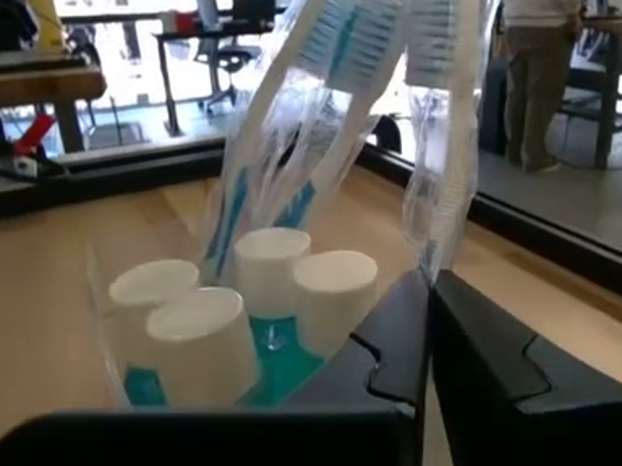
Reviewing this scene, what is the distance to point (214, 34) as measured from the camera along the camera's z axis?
3636 millimetres

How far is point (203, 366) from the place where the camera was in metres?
0.122

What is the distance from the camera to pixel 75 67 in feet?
4.891

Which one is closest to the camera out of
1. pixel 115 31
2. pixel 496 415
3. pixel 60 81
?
pixel 496 415

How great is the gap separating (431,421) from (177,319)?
13.1 cm

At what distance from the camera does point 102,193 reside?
49.5 centimetres

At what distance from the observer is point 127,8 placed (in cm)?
379.3

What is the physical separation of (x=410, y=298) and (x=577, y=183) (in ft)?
9.536

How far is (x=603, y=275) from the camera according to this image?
29.1 centimetres

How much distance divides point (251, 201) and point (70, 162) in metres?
0.416

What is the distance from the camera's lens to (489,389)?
6.7 cm

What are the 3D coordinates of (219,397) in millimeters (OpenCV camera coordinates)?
(-20, 37, 126)

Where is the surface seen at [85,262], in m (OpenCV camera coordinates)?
(-0.149, 0.019, 0.378)

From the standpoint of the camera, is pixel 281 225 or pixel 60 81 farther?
pixel 60 81

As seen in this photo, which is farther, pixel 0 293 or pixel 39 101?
pixel 39 101

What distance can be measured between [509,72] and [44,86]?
2197 mm

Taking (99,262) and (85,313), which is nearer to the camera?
(85,313)

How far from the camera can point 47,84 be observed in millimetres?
1402

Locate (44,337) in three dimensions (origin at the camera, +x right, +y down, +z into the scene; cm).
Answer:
(-13.7, 5.4, 29.9)

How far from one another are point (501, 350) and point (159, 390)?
0.278ft

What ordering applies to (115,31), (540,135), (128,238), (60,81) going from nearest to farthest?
(128,238)
(60,81)
(540,135)
(115,31)

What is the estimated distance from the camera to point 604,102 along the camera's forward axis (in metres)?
2.789

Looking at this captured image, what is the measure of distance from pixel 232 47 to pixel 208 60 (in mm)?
205
